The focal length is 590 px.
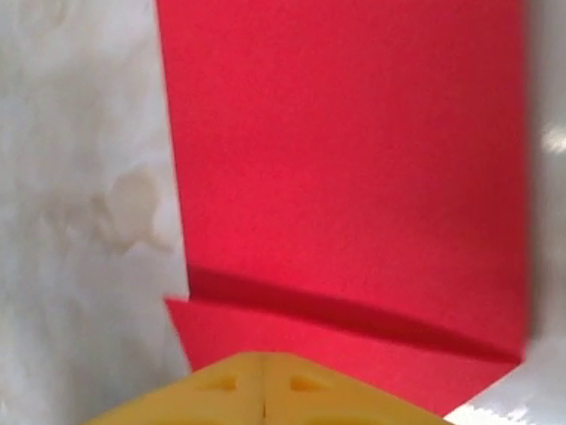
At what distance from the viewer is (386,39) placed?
0.121 m

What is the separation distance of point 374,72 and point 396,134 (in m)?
0.014

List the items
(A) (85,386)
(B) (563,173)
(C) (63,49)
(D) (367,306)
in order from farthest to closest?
(A) (85,386) > (C) (63,49) > (D) (367,306) > (B) (563,173)

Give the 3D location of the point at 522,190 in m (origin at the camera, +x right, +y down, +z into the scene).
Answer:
(0.044, -0.004, 0.109)

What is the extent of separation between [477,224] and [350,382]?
49 mm

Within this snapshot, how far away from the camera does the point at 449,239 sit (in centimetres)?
12.0

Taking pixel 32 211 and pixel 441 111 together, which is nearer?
pixel 441 111

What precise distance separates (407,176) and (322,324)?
44 mm

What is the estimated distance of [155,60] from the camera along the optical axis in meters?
0.173

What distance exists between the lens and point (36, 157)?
0.229m

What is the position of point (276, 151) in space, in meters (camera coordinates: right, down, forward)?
(-0.002, -0.015, 0.146)

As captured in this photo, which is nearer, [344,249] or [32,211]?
[344,249]

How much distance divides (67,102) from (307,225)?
11.5cm

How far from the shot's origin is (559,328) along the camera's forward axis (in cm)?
11.0

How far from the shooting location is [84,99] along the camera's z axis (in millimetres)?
200

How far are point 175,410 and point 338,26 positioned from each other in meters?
0.089

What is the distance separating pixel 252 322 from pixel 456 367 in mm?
57

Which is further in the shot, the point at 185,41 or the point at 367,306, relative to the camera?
the point at 185,41

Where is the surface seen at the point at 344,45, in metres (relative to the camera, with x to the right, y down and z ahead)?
(0.014, -0.037, 0.128)

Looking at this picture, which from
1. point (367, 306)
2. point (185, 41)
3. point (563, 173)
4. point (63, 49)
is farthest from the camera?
point (63, 49)

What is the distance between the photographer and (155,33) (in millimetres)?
171

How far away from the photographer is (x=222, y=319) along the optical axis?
16.8 centimetres

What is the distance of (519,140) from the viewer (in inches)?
4.25
